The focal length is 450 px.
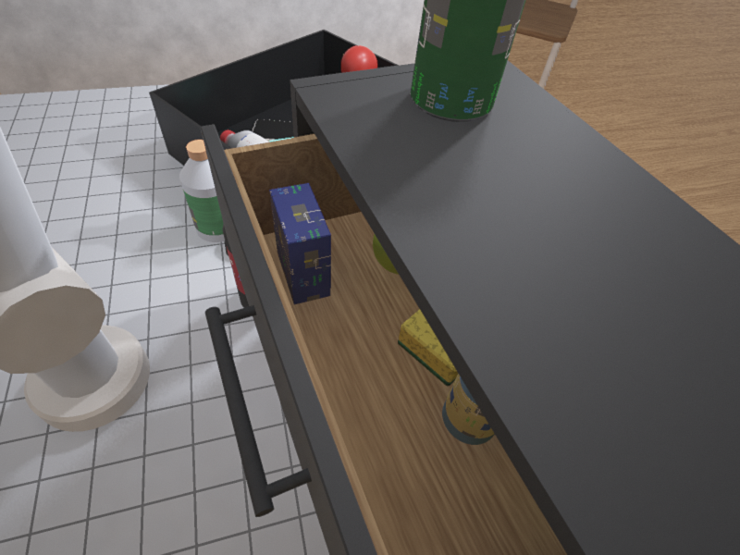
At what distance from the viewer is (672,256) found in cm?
29.3

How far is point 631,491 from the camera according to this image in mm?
197

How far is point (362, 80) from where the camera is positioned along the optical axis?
0.412 meters

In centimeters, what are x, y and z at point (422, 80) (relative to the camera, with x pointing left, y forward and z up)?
(-4.3, 36.5, 16.0)

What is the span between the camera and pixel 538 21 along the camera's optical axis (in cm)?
202.4

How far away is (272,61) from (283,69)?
3.6 cm

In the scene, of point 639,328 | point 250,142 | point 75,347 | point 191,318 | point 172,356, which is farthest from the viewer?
point 250,142

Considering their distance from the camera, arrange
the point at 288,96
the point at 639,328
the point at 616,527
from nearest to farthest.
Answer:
the point at 616,527 → the point at 639,328 → the point at 288,96

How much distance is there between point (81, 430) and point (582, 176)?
0.564 meters

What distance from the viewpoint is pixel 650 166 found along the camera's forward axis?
2166mm

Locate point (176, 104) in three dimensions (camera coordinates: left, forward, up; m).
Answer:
(0.338, 0.782, 0.300)

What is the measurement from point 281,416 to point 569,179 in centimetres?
39.9

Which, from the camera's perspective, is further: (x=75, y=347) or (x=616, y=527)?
(x=75, y=347)

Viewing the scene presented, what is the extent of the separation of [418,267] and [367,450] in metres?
0.162

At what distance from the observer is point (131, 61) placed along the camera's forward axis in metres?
1.040

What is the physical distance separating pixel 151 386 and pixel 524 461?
0.480 m

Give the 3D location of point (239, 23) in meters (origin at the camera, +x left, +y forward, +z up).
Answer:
(0.303, 1.040, 0.588)

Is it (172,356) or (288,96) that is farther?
(288,96)

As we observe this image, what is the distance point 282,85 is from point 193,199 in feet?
1.392

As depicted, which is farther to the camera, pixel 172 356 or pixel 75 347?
pixel 172 356

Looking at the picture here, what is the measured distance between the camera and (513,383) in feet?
0.742

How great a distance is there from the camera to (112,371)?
20.07 inches

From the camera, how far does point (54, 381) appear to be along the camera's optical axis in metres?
0.463
